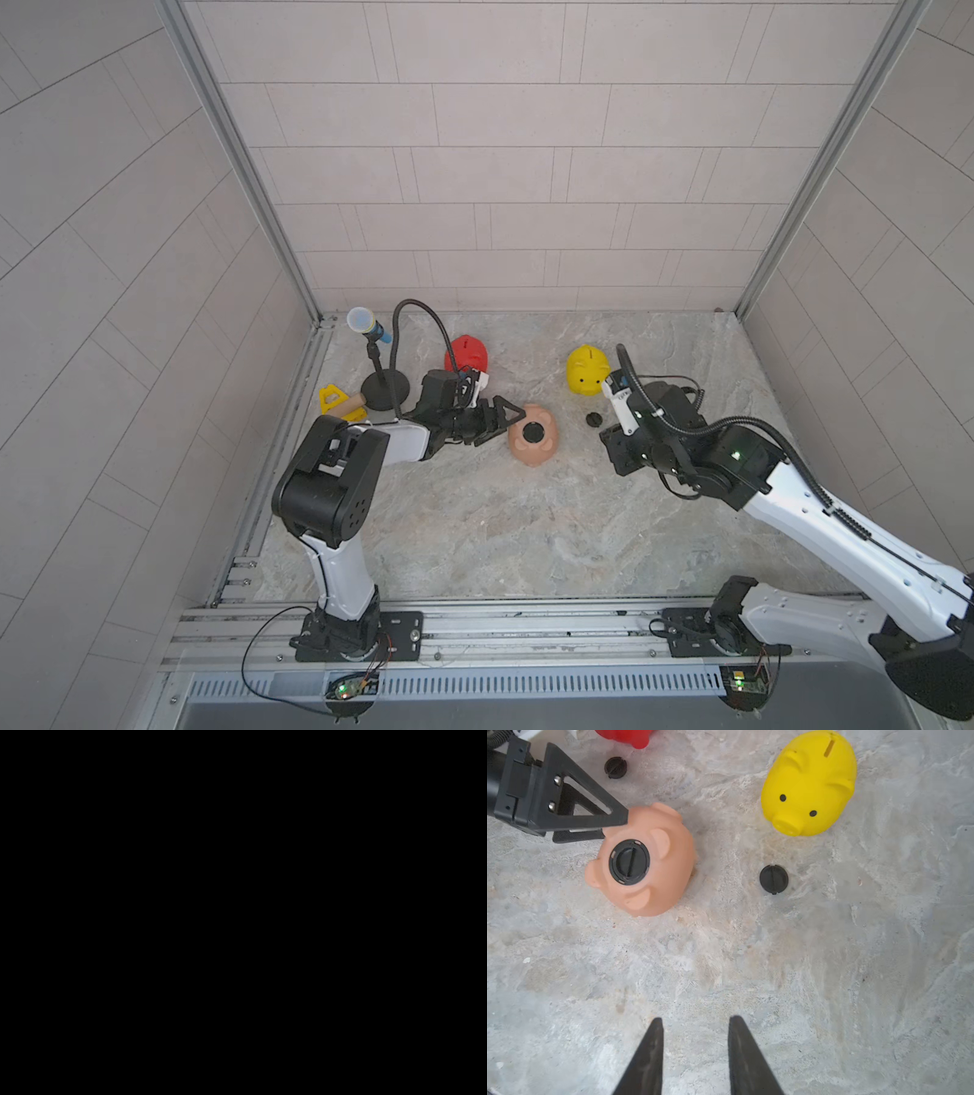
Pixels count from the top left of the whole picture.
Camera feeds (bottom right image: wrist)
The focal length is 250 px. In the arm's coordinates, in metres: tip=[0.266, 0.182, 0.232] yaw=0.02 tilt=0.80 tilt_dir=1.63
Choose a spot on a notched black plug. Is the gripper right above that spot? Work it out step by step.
Notched black plug: at (629, 862)
Where the gripper would land: (705, 994)
Error right in the picture ≈ -0.074 m
Error up in the picture ≈ 0.119 m
Picture right, in the arm's axes = (cos(yaw), sin(yaw)) = (cos(0.02), sin(0.02)) = (1.000, 0.020)
Picture up, in the arm's axes = (-sin(yaw), cos(yaw)) = (-0.020, 1.000)
Move = error right × picture right + error up × picture up = -0.074 × (1.000, 0.020) + 0.119 × (-0.020, 1.000) = (-0.076, 0.118) m
Goal = tip + move = (0.266, 0.182) + (-0.076, 0.118) = (0.190, 0.300) m
Length of the move = √((-0.076)² + 0.118²) = 0.140 m
Lined up (within 0.02 m)? 0.140 ≥ 0.02, so no
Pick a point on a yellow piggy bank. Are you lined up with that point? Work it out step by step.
Yellow piggy bank: at (810, 782)
Where the gripper would land: (705, 994)
Error right in the picture ≈ 0.115 m
Error up in the picture ≈ 0.201 m
Picture right, in the arm's axes = (cos(yaw), sin(yaw)) = (cos(0.02), sin(0.02)) = (1.000, 0.020)
Picture up, in the arm's axes = (-sin(yaw), cos(yaw)) = (-0.020, 1.000)
Move = error right × picture right + error up × picture up = 0.115 × (1.000, 0.020) + 0.201 × (-0.020, 1.000) = (0.111, 0.203) m
Goal = tip + move = (0.266, 0.182) + (0.111, 0.203) = (0.377, 0.385) m
Length of the move = √(0.111² + 0.203²) = 0.231 m
Lined up (within 0.02 m)? 0.231 ≥ 0.02, so no
